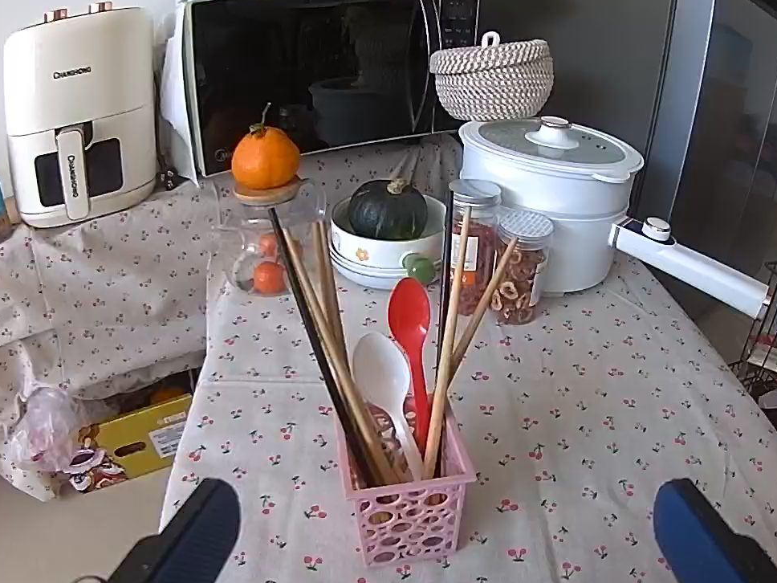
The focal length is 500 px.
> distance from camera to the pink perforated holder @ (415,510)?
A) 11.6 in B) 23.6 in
A
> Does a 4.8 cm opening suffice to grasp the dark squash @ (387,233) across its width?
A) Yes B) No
B
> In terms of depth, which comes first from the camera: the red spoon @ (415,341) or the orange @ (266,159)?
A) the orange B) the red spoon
B
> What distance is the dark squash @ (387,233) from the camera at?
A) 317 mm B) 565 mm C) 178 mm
B
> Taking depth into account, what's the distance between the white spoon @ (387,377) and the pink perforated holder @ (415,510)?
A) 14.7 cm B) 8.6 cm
B
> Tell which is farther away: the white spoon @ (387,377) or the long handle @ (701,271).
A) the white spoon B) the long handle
B
